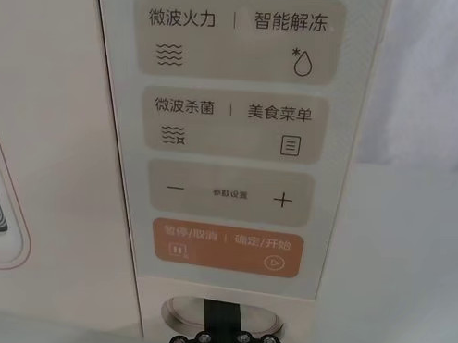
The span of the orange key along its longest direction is 58 mm.
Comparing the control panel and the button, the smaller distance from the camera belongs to the control panel.
